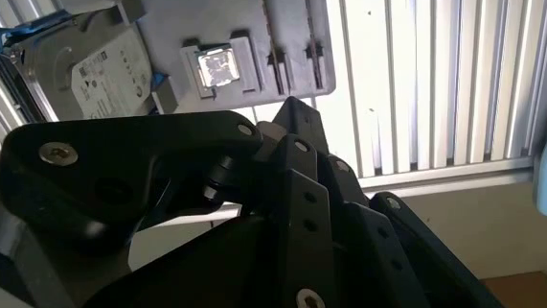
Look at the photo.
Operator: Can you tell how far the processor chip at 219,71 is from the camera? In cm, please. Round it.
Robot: 36cm.
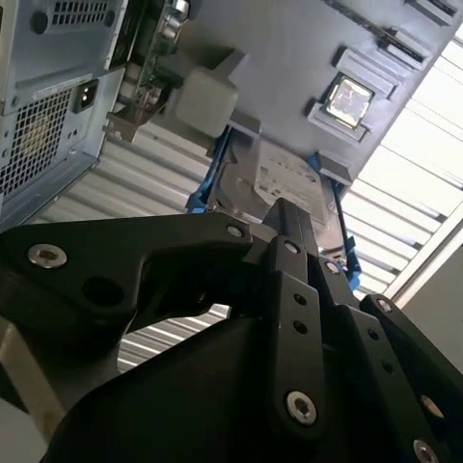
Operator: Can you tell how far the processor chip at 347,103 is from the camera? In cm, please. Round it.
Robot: 33cm.
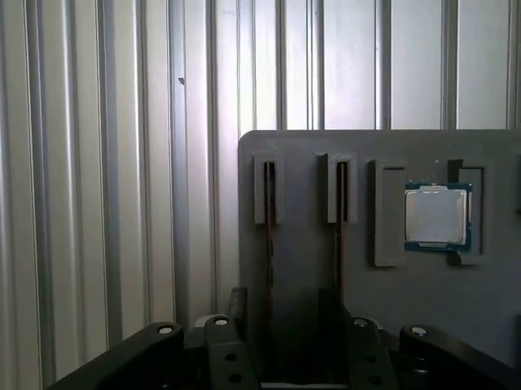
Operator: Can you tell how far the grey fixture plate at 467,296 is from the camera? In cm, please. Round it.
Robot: 18cm.
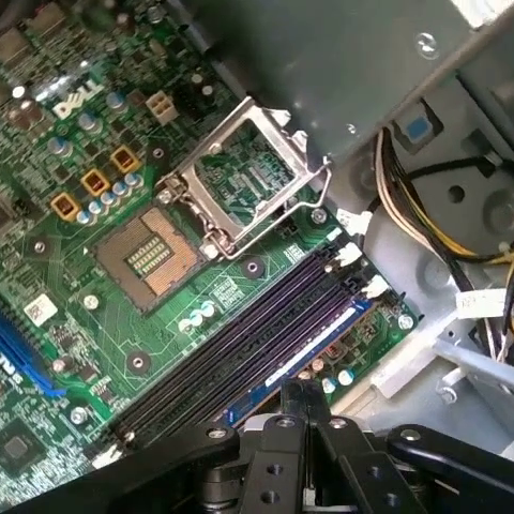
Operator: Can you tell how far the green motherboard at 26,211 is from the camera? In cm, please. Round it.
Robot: 20cm.
